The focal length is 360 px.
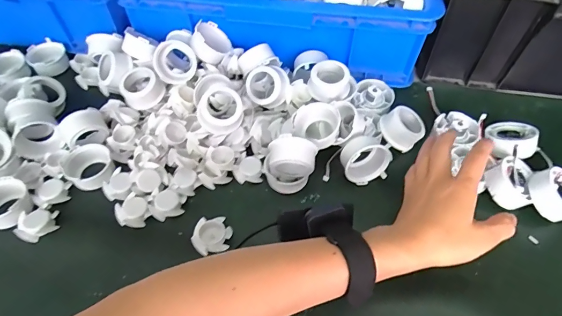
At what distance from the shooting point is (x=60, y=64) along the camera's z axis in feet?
1.79

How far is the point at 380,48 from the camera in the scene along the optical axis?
19.11 inches

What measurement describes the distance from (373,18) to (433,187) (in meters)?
0.23

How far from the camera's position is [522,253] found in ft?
1.25

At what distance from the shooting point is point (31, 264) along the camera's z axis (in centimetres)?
47.6

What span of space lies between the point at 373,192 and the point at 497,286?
15.3 cm

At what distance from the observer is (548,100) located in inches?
19.87

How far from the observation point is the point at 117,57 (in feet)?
1.57

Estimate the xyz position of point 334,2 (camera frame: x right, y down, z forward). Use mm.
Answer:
(68, -195, 457)

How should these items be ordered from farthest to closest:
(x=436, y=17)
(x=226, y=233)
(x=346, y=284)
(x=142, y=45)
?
(x=142, y=45) → (x=436, y=17) → (x=226, y=233) → (x=346, y=284)

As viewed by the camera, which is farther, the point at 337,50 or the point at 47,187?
the point at 337,50

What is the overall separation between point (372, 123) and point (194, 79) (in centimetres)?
23.8

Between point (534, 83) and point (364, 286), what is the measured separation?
1.367 ft

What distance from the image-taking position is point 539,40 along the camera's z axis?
0.44 m

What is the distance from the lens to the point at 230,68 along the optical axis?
0.50m

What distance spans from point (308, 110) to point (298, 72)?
0.263 feet

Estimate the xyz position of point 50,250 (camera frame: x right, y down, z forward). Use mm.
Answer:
(-303, 122, 479)

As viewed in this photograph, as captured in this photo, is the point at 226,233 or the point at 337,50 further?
the point at 337,50

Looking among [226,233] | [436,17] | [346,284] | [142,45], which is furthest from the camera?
[142,45]

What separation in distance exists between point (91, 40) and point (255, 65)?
236mm

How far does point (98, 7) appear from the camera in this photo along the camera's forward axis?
1.627ft

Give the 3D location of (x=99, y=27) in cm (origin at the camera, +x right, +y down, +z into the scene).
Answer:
(-26.3, -18.9, 52.8)

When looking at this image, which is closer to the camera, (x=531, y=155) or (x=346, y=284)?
(x=346, y=284)
